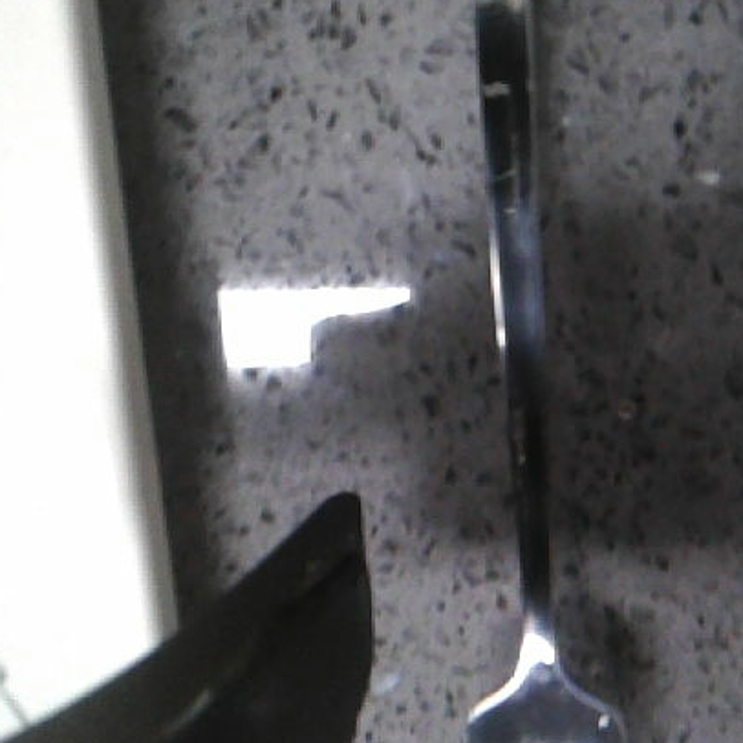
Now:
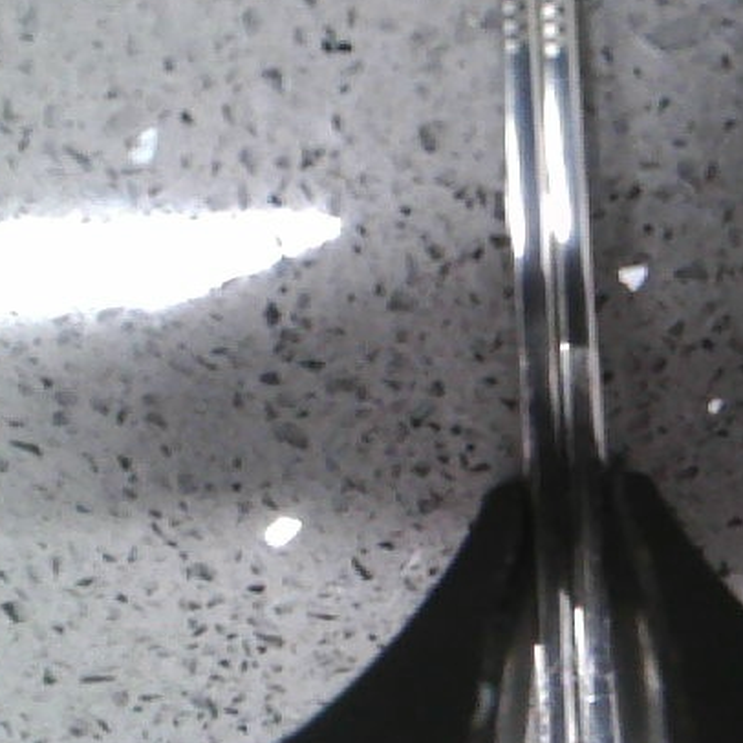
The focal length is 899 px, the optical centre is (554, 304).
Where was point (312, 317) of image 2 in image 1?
[715, 129]
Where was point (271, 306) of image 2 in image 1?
[682, 118]
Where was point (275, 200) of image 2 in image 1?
[695, 17]
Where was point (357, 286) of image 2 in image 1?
out of view
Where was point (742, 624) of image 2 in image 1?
on the gripper
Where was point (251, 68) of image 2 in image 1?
out of view
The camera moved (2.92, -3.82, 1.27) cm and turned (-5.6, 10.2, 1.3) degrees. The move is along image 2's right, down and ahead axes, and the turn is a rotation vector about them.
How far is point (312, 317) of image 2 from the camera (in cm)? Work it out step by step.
In image 1: (715, 129)
Lens distortion: small
Corrected for the turn = (715, 129) rotated by (5.6, -10.2, -1.3) degrees = (550, 37)
Disparity in y = 37 - 317 = -280 px
Pixels from centre = 37 - 304 = -267 px
Depth = (focal length × move down - pixels from centre × move ahead) / disparity = (899 × (-3.82) - (-267) × 1.27) / (-280) = (-3434.18 - (-339.09)) / (-280) = -3095.09 / (-280) = 11.1 cm
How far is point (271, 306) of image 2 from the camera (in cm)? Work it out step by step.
In image 1: (682, 118)
Lens distortion: small
Corrected for the turn = (682, 118) rotated by (5.6, -10.2, -1.3) degrees = (517, 25)
Disparity in y = 25 - 306 = -281 px
Pixels from centre = 25 - 304 = -279 px
Depth = (focal length × move down - pixels from centre × move ahead) / disparity = (899 × (-3.82) - (-279) × 1.27) / (-281) = (-3434.18 - (-354.33)) / (-281) = -3079.85 / (-281) = 11.0 cm
